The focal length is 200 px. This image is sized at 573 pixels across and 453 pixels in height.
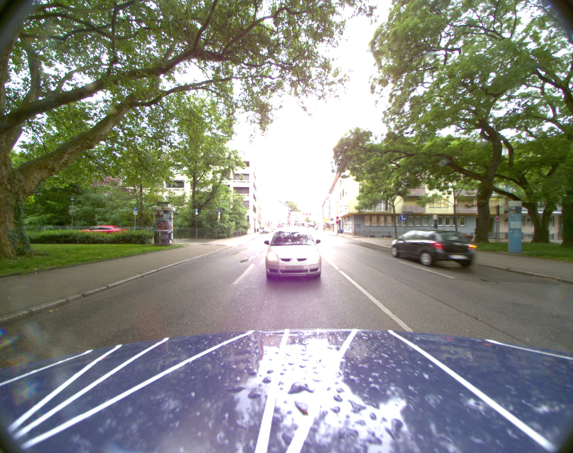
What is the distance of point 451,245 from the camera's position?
7.03 m

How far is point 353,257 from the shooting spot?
10.8 m

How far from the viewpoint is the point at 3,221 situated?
268 inches

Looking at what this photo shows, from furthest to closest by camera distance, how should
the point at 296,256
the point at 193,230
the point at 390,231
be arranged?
1. the point at 390,231
2. the point at 193,230
3. the point at 296,256

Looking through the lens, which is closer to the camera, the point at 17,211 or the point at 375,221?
the point at 17,211

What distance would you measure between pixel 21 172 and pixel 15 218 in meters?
1.76

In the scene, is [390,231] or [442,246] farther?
[390,231]

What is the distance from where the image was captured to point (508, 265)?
8442 millimetres

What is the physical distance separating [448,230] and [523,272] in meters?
33.8

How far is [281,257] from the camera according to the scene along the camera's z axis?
227 inches

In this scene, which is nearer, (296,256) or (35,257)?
(296,256)

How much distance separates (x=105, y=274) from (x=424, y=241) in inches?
478

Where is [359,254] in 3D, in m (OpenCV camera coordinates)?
(4.34, 1.56, 12.18)

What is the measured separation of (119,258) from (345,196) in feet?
113

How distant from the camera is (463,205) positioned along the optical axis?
3433 cm

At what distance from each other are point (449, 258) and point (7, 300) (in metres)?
12.2

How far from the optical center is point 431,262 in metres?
7.69

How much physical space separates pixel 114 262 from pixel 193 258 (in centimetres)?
323

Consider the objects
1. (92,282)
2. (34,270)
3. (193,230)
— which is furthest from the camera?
(193,230)

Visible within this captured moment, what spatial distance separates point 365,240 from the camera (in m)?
23.5

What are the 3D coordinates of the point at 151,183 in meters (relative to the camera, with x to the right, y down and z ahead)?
(-13.21, -4.42, 19.57)

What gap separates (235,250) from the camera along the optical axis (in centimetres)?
1523

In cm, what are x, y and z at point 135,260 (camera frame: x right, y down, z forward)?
(-717, 151, 950)
